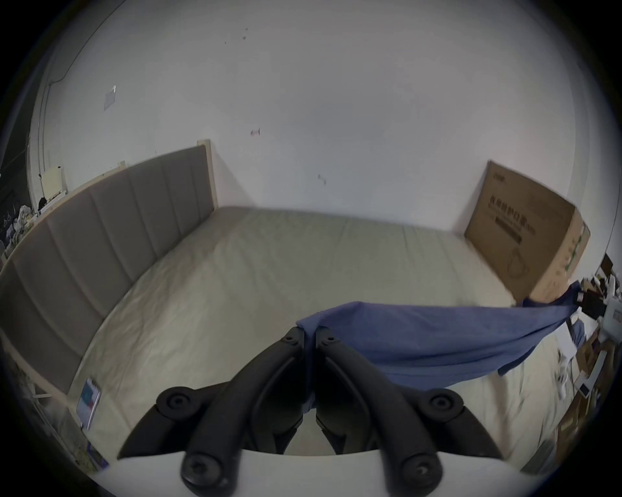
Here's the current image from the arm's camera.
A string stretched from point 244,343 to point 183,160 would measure 76.1 cm.
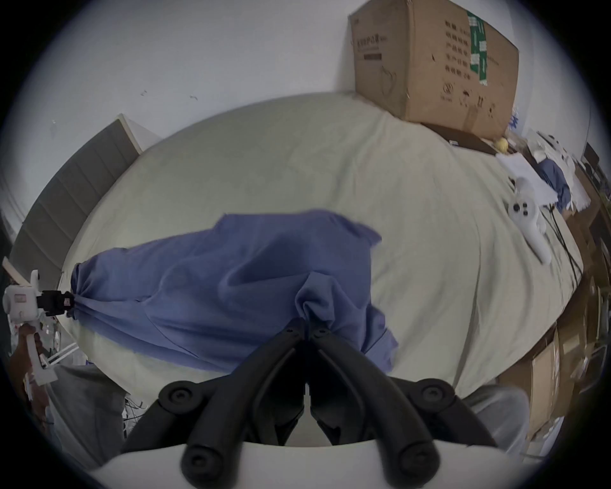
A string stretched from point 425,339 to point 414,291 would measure 4.6 cm.
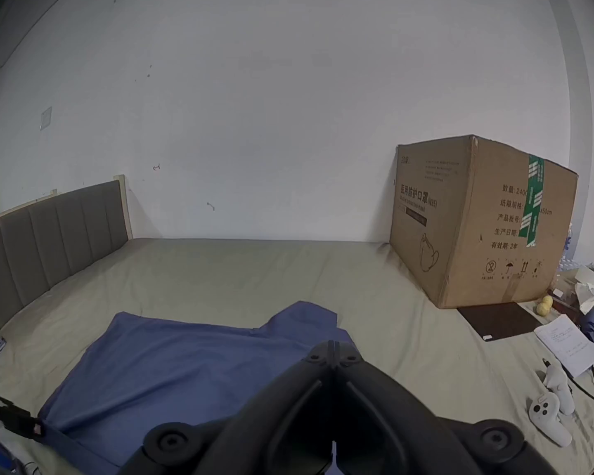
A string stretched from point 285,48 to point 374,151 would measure 67.9 cm.
